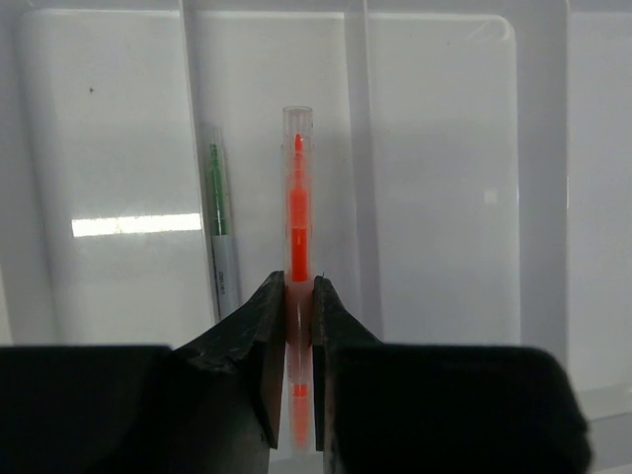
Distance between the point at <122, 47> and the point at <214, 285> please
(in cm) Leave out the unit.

12

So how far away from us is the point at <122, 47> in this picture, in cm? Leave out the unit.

18

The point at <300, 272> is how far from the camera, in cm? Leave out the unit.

12

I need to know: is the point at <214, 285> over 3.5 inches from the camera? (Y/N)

Y.

